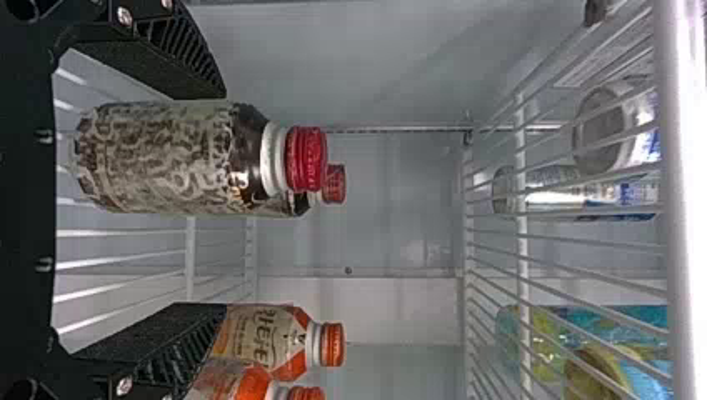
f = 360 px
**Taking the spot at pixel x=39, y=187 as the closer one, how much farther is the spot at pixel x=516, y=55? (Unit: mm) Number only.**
181

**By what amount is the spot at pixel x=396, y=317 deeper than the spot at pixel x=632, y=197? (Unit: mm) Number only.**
151

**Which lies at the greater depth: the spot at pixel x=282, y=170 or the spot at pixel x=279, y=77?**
spot at pixel x=279, y=77

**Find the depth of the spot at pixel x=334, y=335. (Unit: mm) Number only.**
322

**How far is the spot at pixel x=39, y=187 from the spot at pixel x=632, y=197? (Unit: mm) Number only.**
384

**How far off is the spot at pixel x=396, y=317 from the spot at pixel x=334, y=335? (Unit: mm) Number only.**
158

